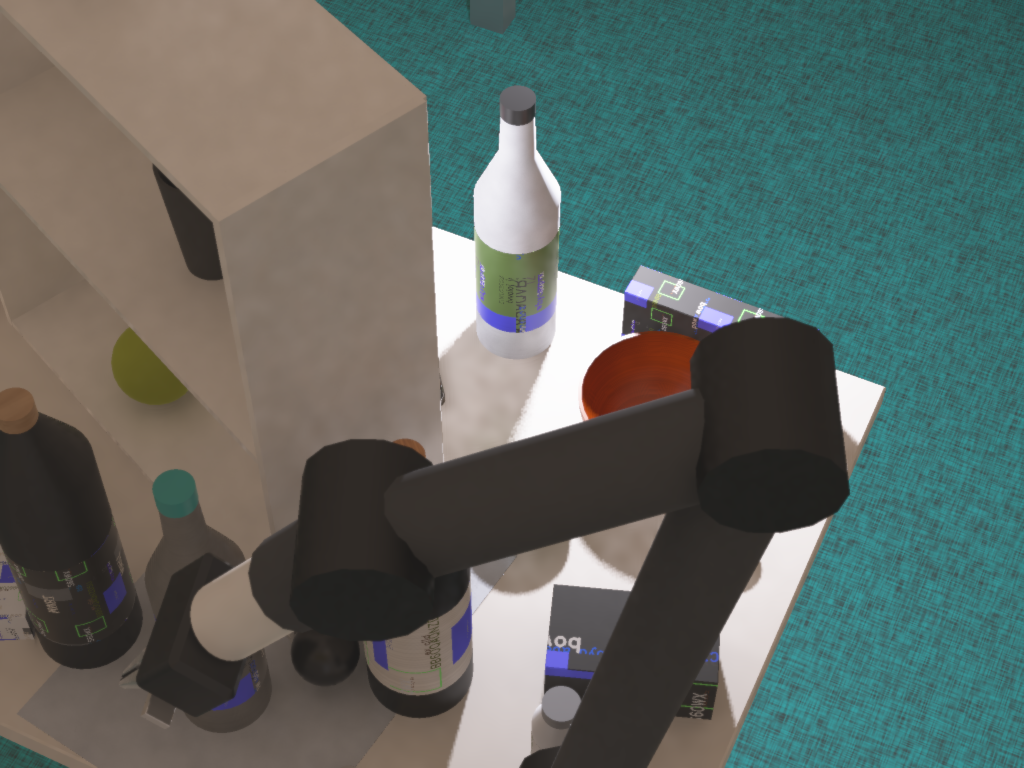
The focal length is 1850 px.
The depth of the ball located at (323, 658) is 5 ft.
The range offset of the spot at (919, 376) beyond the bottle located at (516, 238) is 4 ft.
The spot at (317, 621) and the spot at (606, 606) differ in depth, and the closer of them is the spot at (317, 621).
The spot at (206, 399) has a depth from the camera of 4 ft.
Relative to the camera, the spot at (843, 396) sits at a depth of 6 ft.
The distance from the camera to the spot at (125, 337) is 5 ft.
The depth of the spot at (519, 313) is 6 ft.
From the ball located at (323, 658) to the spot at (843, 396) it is 2 ft.
